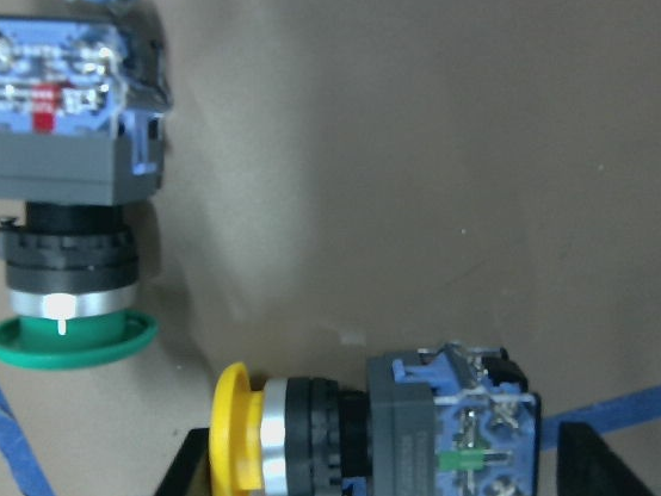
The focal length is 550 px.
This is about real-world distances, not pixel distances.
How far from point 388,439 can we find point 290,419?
0.02m

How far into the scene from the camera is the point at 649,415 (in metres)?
0.16

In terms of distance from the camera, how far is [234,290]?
15.6 centimetres

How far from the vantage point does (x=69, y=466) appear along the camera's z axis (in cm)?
17.3

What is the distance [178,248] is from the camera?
0.507ft

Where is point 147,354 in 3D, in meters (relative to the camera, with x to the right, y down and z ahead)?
(-0.053, 0.031, 0.163)

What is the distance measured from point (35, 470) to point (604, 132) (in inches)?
7.58

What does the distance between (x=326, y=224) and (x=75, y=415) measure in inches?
3.80

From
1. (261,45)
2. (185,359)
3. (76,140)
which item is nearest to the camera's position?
(76,140)

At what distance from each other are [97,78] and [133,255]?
1.70 inches

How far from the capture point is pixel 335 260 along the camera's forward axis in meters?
0.15

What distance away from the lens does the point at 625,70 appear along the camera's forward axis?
136mm

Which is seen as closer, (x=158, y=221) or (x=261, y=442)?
(x=261, y=442)

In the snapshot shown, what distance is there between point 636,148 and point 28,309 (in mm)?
152

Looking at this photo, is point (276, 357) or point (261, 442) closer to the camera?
point (261, 442)

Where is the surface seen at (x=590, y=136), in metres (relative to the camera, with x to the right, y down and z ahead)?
(0.066, -0.029, 0.140)

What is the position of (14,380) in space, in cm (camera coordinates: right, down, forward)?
(-9.4, 4.0, 16.8)

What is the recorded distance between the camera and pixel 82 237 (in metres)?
0.12

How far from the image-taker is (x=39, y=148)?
11.9 cm

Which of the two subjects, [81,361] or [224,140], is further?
[224,140]

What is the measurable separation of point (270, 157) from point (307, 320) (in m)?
0.05

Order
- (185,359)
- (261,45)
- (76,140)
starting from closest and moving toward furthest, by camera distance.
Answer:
(76,140), (261,45), (185,359)

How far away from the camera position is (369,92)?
0.463ft
